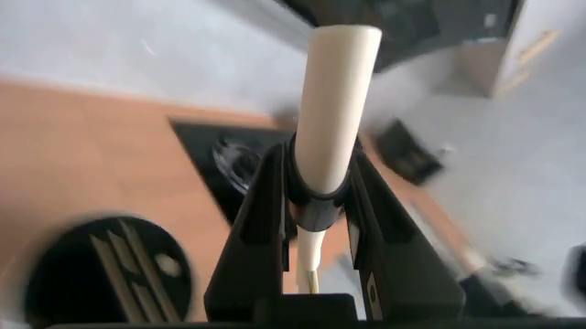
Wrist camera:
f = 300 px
Question: What depth would a depth sensor at the camera report for the spot at 208,180?
A) 17.6 inches
B) 28.6 inches
C) 46.3 inches
D) 74.9 inches
Answer: B

Question: Determine the distance from the spot at 95,154 to the spot at 99,91.
A) 8.0 inches
B) 34.8 inches
C) 16.7 inches
Answer: A

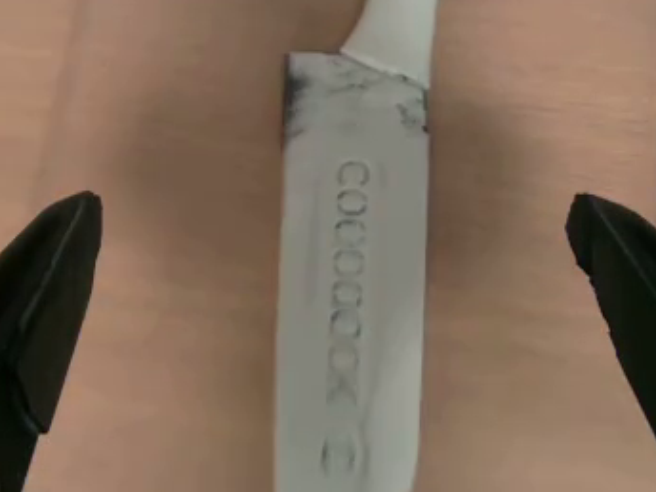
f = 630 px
Question: What depth would a depth sensor at the camera report for the spot at 14,107?
A) 8.2 inches
B) 12.9 inches
Answer: A

Question: Determine the distance from the spot at 302,487 to the spot at 609,140.
A) 5.8 inches
B) 1.5 inches
C) 3.7 inches
D) 2.3 inches
Answer: A

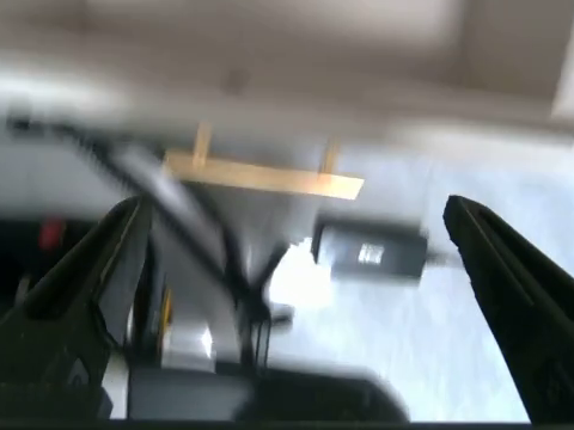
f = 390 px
Question: What depth would a depth sensor at the camera report for the spot at 207,31?
A) 6.2 inches
B) 13.6 inches
Answer: B

Question: Determine the distance from the spot at 212,50 to the spot at 10,32.
A) 10.9 inches
B) 19.2 inches
C) 34.0 inches
D) 6.2 inches
Answer: D

